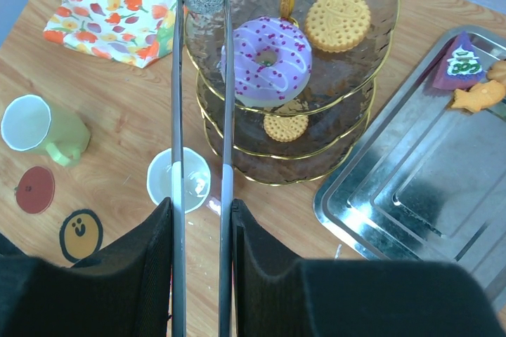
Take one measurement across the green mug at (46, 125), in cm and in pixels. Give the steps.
Real span ~ 7.4 cm
Edges: (37, 153), (54, 104)
Span in pixels = sqrt((54 - 37)**2 + (153 - 104)**2) = 52 px
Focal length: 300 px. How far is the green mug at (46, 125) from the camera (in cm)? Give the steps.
Distance = focal length * real span / span in pixels = 300 * 7.4 / 52 = 42.7 cm
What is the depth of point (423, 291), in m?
0.03
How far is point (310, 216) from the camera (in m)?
0.44
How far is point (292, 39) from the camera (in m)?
0.21
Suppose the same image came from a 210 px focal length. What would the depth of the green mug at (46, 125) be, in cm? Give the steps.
Distance = focal length * real span / span in pixels = 210 * 7.4 / 52 = 29.9 cm
